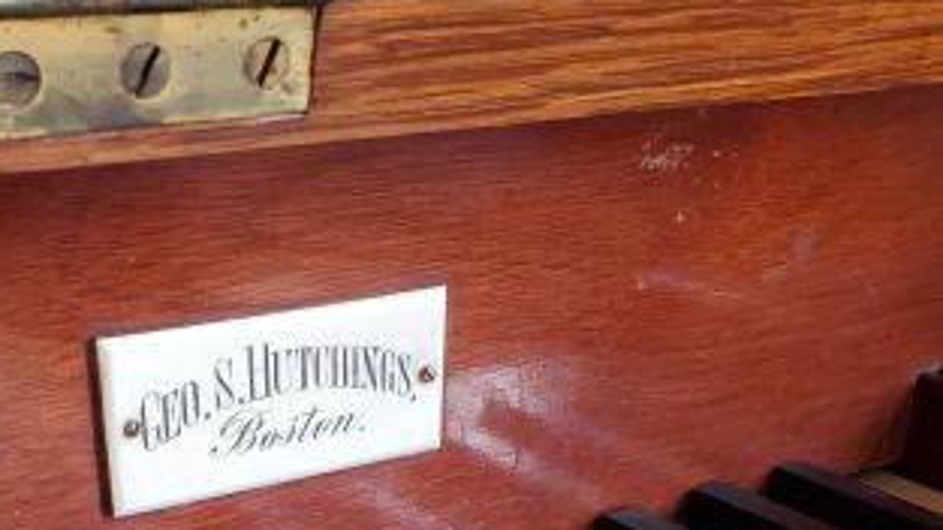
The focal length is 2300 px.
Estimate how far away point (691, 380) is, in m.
0.503
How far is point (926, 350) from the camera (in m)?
0.553
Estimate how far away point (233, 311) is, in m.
0.422
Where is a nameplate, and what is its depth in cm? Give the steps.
Location: (269, 399)
Edge pixels: (103, 438), (444, 356)
Size in pixels = √((444 − 103)² + (438 − 356)²) = 351 px
Physical size ≈ 6.6 cm
Distance from the camera = focal length × physical size ÷ size in pixels = 2300 × 6.6 ÷ 351 = 43.2 cm
